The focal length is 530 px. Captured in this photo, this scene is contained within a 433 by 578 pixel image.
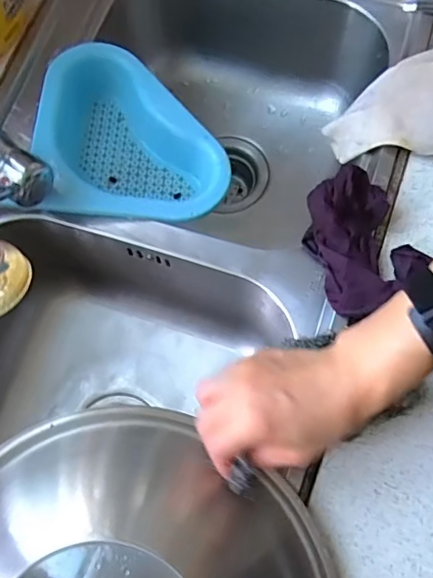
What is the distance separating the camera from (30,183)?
0.472 metres

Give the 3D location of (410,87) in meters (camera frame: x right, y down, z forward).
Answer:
(0.177, -0.184, 0.497)

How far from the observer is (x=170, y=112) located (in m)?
0.554

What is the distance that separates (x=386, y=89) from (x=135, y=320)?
0.370m

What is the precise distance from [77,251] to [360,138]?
0.327 m

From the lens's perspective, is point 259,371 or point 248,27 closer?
point 259,371

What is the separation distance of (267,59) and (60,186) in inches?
12.75

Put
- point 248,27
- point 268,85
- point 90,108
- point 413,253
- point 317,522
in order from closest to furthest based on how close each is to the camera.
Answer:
point 317,522 < point 413,253 < point 90,108 < point 248,27 < point 268,85

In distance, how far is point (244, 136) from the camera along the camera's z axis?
2.383 ft

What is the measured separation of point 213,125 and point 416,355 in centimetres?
50.7

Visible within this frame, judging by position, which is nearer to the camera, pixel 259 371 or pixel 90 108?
pixel 259 371

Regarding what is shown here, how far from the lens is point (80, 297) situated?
0.644m

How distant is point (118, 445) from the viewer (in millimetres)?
422

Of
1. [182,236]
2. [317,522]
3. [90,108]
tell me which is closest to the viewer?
[317,522]

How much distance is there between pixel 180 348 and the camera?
2.120ft

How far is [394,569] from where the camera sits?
39.8 centimetres

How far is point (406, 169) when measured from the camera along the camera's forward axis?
0.500 metres

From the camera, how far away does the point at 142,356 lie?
0.657 m

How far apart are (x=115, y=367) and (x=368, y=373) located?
39.6 centimetres

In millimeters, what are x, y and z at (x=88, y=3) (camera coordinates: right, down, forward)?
(-162, -360, 688)

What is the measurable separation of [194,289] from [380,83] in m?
0.284

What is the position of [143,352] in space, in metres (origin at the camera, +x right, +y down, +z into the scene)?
(-0.090, 0.079, 0.656)

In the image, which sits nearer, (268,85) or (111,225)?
(111,225)
